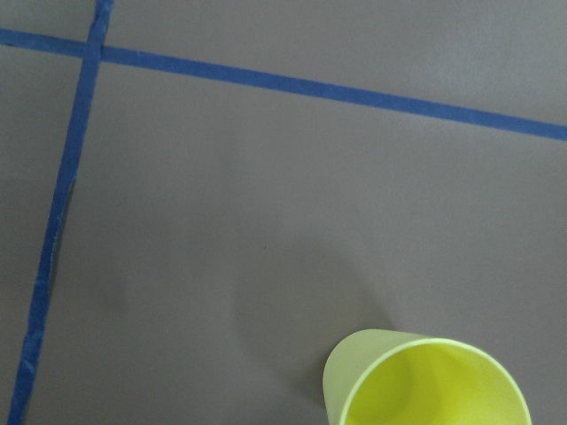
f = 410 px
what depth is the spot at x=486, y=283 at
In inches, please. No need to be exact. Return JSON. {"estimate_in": 10}
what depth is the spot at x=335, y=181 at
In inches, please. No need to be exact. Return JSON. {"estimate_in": 10}
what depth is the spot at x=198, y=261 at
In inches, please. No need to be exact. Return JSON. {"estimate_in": 9}
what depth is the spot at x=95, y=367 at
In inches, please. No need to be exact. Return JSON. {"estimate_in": 9}
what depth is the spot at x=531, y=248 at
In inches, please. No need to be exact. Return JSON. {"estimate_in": 10}
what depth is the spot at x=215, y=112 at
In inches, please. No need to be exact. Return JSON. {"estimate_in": 9}
